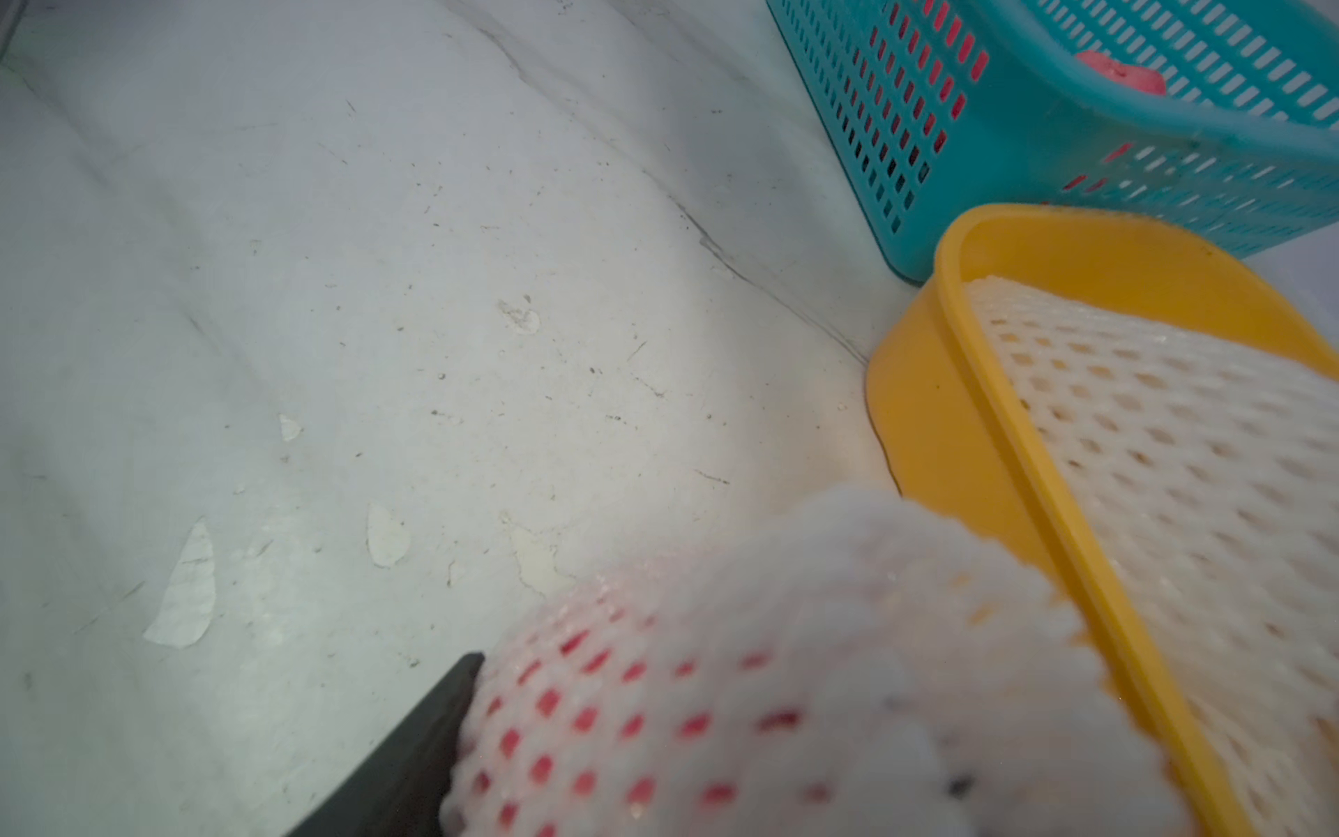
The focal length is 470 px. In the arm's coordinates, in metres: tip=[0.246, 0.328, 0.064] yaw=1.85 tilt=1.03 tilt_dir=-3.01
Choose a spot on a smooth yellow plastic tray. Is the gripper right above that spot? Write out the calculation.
Smooth yellow plastic tray: pixel (969, 460)
Spot straight below the gripper: (623, 687)
Gap right in the picture ≈ 0.090 m
Gap up in the picture ≈ 0.054 m
Picture right, in the arm's axes = (cos(yaw), sin(yaw)) = (cos(1.85), sin(1.85)) = (-0.276, 0.961)
Picture up, in the arm's axes = (-sin(yaw), cos(yaw)) = (-0.961, -0.276)
Move = gap right * picture right + gap up * picture up = 0.090 * (-0.276, 0.961) + 0.054 * (-0.961, -0.276) = (-0.077, 0.072) m
Target = tip + move = (0.246, 0.328) + (-0.077, 0.072) = (0.169, 0.400) m
Distance to move = sqrt((-0.077)^2 + 0.072^2) = 0.105 m
Lined up (within 0.02 m)? 0.105 >= 0.02, so no
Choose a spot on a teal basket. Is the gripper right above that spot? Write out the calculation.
Teal basket: pixel (959, 102)
Spot straight below the gripper: (623, 687)
Gap right in the picture ≈ 0.105 m
Gap up in the picture ≈ 0.180 m
Picture right, in the arm's axes = (cos(yaw), sin(yaw)) = (cos(1.85), sin(1.85)) = (-0.276, 0.961)
Picture up, in the arm's axes = (-sin(yaw), cos(yaw)) = (-0.961, -0.276)
Move = gap right * picture right + gap up * picture up = 0.105 * (-0.276, 0.961) + 0.180 * (-0.961, -0.276) = (-0.202, 0.051) m
Target = tip + move = (0.246, 0.328) + (-0.202, 0.051) = (0.044, 0.379) m
Distance to move = sqrt((-0.202)^2 + 0.051^2) = 0.208 m
Lined up (within 0.02 m)? 0.208 >= 0.02, so no
